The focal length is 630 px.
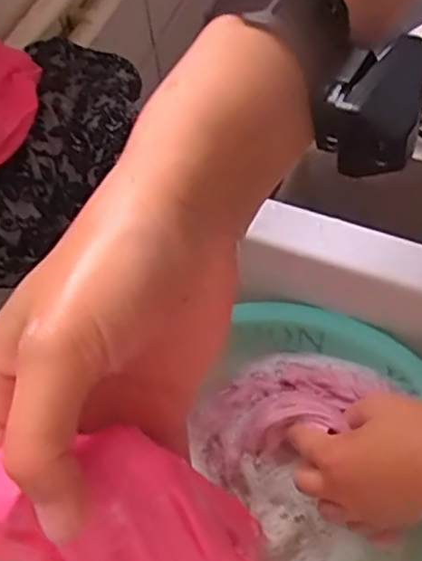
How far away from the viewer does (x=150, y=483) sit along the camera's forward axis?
0.727 feet

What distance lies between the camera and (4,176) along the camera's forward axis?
463 mm

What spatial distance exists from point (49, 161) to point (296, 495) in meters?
0.320

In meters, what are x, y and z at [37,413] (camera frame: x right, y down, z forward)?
(-0.052, 0.041, 0.192)

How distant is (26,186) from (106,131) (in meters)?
0.070

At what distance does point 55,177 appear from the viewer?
46.8 cm

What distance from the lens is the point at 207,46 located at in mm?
263

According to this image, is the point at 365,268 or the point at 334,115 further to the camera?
the point at 365,268

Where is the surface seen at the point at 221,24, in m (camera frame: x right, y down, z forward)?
(0.005, -0.104, 0.267)

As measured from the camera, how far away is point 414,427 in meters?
0.384

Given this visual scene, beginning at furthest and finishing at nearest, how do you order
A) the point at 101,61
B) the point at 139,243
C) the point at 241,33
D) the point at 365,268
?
the point at 101,61
the point at 365,268
the point at 241,33
the point at 139,243

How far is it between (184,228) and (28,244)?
0.264 meters

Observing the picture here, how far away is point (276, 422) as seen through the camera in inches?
18.89

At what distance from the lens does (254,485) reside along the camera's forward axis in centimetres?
50.7

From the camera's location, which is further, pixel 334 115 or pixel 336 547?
pixel 336 547

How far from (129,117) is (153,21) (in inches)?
13.52

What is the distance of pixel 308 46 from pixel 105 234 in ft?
0.392

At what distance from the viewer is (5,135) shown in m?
0.447

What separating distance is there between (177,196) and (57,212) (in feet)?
0.898

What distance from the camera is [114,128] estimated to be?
47.2 centimetres

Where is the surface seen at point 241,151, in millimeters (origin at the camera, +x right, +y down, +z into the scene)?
(12, -50, 250)

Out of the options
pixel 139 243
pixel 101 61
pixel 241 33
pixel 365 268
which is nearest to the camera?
pixel 139 243
